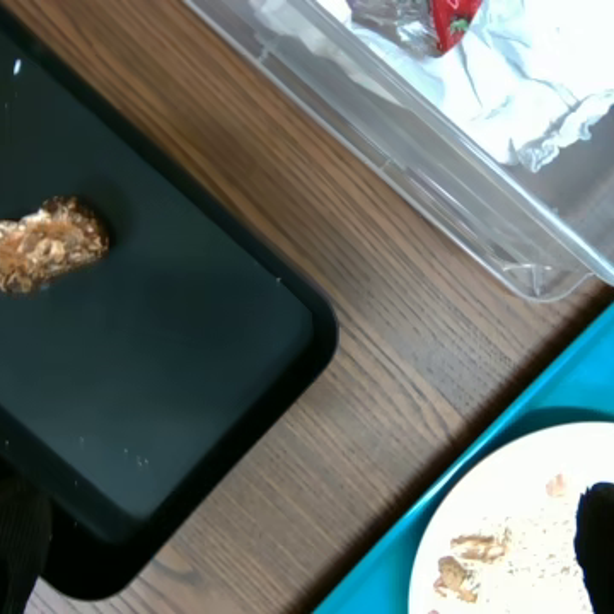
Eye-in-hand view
### Along the gripper's forward direction, how far do the fingertips have left to the black tray at x=103, y=386?
A. 48 mm B. 334 mm C. 175 mm D. 91 mm
C

### Which way is the small brown food scrap at x=31, y=249 from the fingertips, left or right, and how far?
A. right 136 mm B. left 136 mm
B

### What's the left-right separation from the fingertips to the black tray at x=103, y=386?
A. right 112 mm B. left 112 mm
B

### The gripper tips — how far from the plate at x=592, y=452?
A. 386 mm B. 254 mm
B

